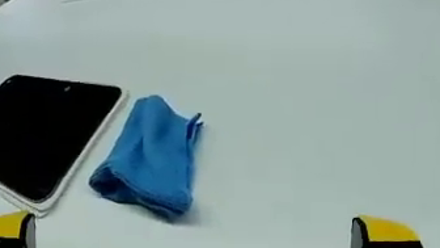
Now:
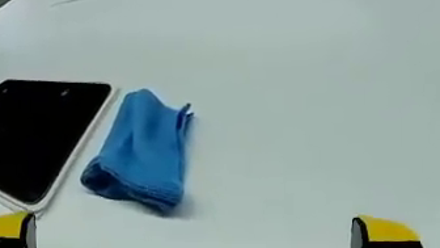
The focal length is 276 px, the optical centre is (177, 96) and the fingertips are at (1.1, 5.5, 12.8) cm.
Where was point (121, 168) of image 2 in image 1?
[130, 174]
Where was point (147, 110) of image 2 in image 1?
[158, 117]
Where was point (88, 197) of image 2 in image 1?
[95, 199]
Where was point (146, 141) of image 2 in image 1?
[155, 144]
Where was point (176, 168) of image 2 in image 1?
[184, 175]
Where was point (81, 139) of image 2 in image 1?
[90, 141]
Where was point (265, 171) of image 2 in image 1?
[270, 182]
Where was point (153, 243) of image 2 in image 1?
[158, 247]
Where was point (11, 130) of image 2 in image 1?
[18, 126]
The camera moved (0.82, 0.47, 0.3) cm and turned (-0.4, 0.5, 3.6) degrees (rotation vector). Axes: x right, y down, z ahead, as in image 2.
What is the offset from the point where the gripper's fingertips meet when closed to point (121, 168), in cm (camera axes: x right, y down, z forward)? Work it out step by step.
Same point in image 1: (130, 174)
Lens distortion: too large to triangulate
Depth: about 18.7 cm
Right of the camera: about -3.9 cm
Down from the camera: about 5.1 cm
From the fingertips = (right, down, depth) - fingertips = (-3.9, 5.1, 18.7) - (1.1, 5.5, 12.8) = (-5.0, -0.4, 5.9) cm
Between the fingers? no
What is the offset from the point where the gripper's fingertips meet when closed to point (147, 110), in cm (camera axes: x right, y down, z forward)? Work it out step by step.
Same point in image 1: (158, 117)
Lens distortion: small
With the camera's turn undone = (158, 117) rotated by (0.4, -0.5, -3.6) degrees = (157, 116)
Disparity in x = 157 - 147 = 10 px
Pixels from centre = 157 - 177 = -20 px
Depth = (focal length * move right - pixels from centre * move ahead) / disparity = (276 * 0.82 - (-20) * 0.3) / 10 = (226.32 - (-6)) / 10 = 232.32 / 10 = 23.2 cm
Right of the camera = (x - centre x) * depth / focal length = (147 - 177) * 23.2 / 276 = -2.5 cm
Down from the camera = (y - centre y) * depth / focal length = (110 - 96) * 23.2 / 276 = 1.2 cm
From the fingertips = (right, down, depth) - fingertips = (-2.5, 1.2, 23.2) - (1.1, 5.5, 12.8) = (-3.6, -4.3, 10.4) cm
Between the fingers? no
